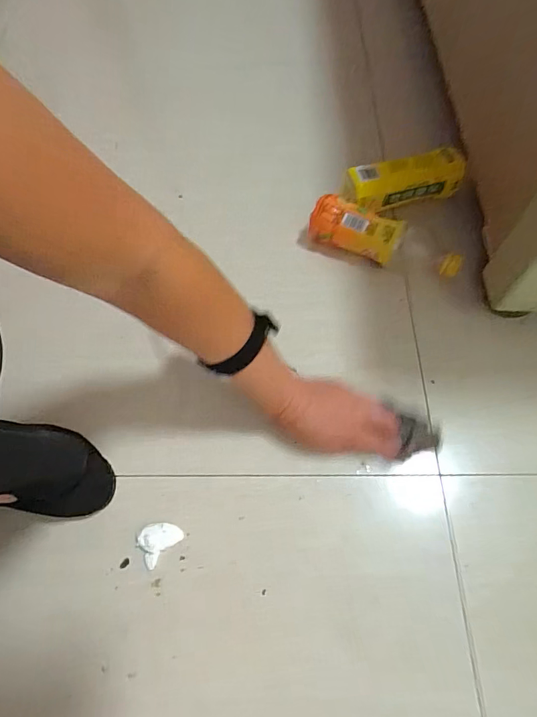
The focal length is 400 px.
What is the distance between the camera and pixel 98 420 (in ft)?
1.617

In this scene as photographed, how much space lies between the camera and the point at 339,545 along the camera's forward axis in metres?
0.421

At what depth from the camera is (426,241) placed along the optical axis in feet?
1.777

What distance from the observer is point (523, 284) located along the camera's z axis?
1.395 ft

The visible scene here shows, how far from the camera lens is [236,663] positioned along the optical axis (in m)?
0.380

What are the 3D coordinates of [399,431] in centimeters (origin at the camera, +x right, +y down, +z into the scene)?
(14.6, 8.1, 44.4)

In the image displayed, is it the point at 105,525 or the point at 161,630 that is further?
the point at 105,525

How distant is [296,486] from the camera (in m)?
0.447

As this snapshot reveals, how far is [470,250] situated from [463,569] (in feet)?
1.291

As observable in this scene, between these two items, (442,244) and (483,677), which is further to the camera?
(442,244)

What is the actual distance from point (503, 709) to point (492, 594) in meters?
0.089

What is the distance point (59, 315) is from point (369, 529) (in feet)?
1.486

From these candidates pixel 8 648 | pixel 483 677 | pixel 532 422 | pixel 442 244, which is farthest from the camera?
pixel 442 244

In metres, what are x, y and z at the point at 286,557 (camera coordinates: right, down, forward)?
(0.019, 0.208, 0.419)

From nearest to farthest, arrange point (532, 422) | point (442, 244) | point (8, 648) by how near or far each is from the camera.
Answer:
point (8, 648) → point (532, 422) → point (442, 244)

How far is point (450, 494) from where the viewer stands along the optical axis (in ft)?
1.424

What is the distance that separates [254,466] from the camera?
0.460m

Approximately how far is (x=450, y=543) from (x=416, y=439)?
0.108m

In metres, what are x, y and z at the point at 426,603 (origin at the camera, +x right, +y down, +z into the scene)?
(0.155, 0.240, 0.391)

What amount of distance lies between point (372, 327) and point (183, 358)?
251 mm

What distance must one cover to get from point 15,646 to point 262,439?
321mm

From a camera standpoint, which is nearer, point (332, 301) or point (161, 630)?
point (161, 630)

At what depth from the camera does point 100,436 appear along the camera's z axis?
0.482 meters
